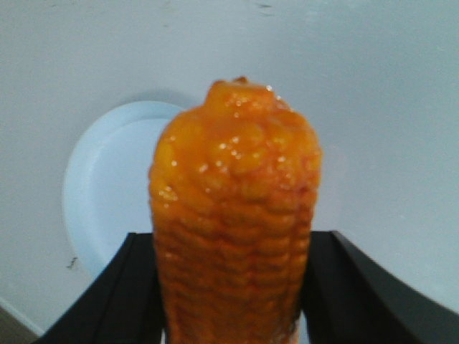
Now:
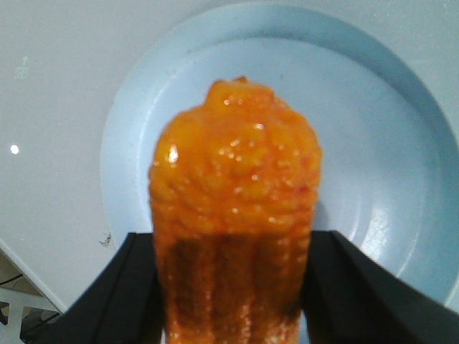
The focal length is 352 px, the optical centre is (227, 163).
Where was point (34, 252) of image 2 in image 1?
[13, 292]
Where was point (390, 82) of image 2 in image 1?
hidden
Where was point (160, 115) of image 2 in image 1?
[98, 171]
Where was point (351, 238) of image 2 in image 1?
hidden
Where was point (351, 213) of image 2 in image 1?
hidden
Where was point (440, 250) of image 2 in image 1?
hidden
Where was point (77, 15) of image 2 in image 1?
[45, 122]
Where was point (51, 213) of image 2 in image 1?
[26, 257]
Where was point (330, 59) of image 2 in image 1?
hidden
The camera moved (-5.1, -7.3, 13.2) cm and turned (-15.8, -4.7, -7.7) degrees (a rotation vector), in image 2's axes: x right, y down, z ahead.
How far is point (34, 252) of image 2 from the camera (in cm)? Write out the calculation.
Same point in image 1: (13, 292)
Lens distortion: small
Corrected for the turn = (13, 292) rotated by (15.8, 4.7, 7.7) degrees = (52, 162)
Disparity in y = 162 − 252 = -90 px
Pixels from centre = 162 − 163 = -1 px
Depth = (focal length × move down − pixels from centre × move ahead) ÷ disparity = (352 × (-7.3) − (-1) × 13.2) ÷ (-90) = (-2569.6 − (-13.2)) ÷ (-90) = -2556.4 ÷ (-90) = 28.4 cm
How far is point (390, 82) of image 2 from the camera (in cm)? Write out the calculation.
Same point in image 1: hidden, so can't triangulate
Estimated depth ≈ 15.3 cm
